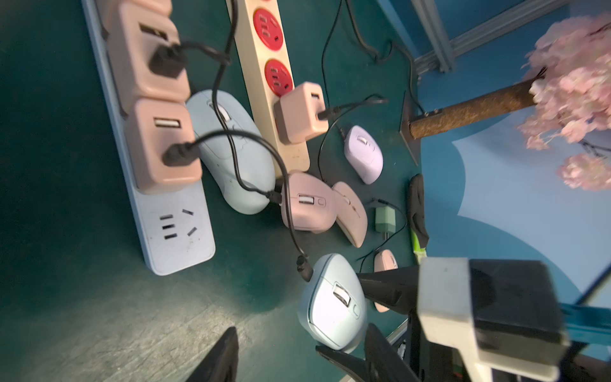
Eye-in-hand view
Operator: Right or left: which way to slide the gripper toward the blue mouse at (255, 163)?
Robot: left
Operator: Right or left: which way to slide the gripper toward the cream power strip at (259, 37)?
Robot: left
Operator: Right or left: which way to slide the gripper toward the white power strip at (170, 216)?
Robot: left
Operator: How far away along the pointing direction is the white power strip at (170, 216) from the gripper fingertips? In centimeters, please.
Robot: 7 cm
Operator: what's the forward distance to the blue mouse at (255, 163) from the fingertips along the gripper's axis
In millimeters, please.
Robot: 124 mm
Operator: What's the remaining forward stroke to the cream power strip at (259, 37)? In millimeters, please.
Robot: 191 mm
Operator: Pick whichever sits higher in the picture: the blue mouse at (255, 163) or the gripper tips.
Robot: the blue mouse at (255, 163)
